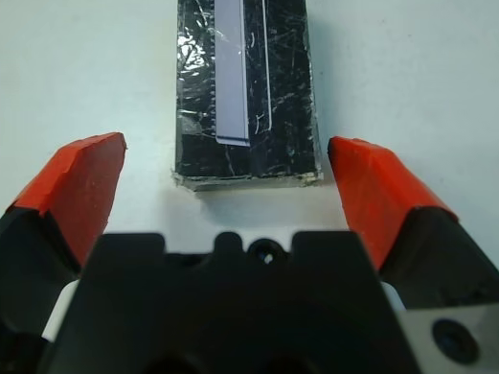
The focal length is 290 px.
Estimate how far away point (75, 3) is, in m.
0.204
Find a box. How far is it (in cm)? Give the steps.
Location: (247, 132)
Endpoints: (177, 61), (309, 55)
Size in pixels = √((309 − 177)² + (61 − 55)²) = 132 px
Actual size ≈ 5.3 cm
Distance = focal length × actual size ÷ size in pixels = 290 × 5.3 ÷ 132 = 11.6 cm
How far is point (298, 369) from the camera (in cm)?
4.1
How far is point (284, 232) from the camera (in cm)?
12.2
